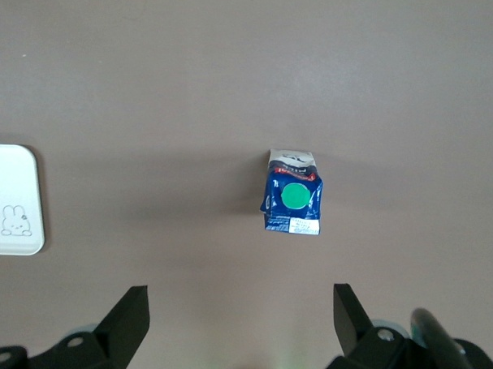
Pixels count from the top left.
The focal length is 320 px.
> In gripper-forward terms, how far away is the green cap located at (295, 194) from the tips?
Around 22.7 centimeters.
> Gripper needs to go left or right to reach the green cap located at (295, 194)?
Right.
